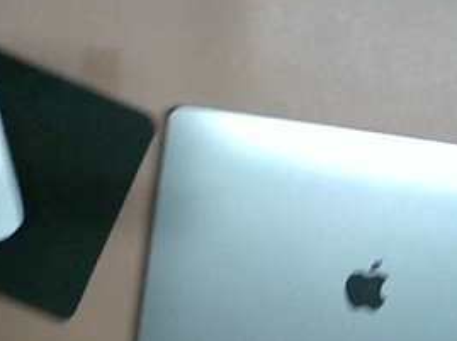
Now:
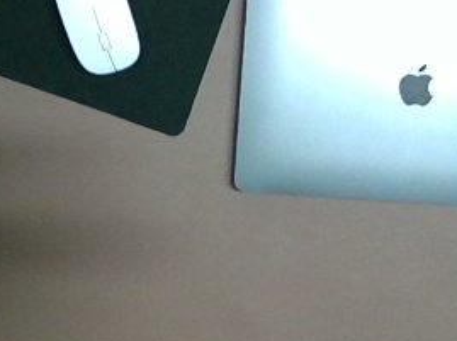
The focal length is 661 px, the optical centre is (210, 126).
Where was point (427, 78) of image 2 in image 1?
[380, 279]
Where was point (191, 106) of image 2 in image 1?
[84, 286]
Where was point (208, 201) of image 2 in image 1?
out of view
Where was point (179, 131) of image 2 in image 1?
[67, 315]
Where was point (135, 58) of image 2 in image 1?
[15, 227]
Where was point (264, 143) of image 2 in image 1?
[173, 340]
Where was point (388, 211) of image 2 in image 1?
out of view
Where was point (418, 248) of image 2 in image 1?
out of view
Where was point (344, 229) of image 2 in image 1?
out of view
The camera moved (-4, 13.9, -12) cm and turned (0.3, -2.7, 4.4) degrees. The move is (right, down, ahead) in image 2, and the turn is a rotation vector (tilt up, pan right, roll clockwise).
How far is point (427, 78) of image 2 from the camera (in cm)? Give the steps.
Same point in image 1: (380, 279)
Lens distortion: small
With the camera's turn undone = (380, 279) rotated by (-0.3, 2.7, -4.4) degrees = (425, 270)
Disparity in y = 270 − 78 = 192 px
Pixels from centre = 270 − 126 = 144 px
Depth = (focal length × move down − pixels from centre × move ahead) / disparity = (661 × 13.9 − 144 × (-12)) / 192 = (9187.9 − (-1728)) / 192 = 10915.9 / 192 = 56.9 cm
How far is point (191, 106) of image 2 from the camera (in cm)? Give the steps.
Same point in image 1: (84, 286)
Lens distortion: small
With the camera's turn undone = (84, 286) rotated by (-0.3, 2.7, -4.4) degrees = (128, 296)
Disparity in y = 296 − 106 = 190 px
Pixels from centre = 296 − 126 = 170 px
Depth = (focal length × move down − pixels from centre × move ahead) / disparity = (661 × 13.9 − 170 × (-12)) / 190 = (9187.9 − (-2040)) / 190 = 11227.9 / 190 = 59.1 cm
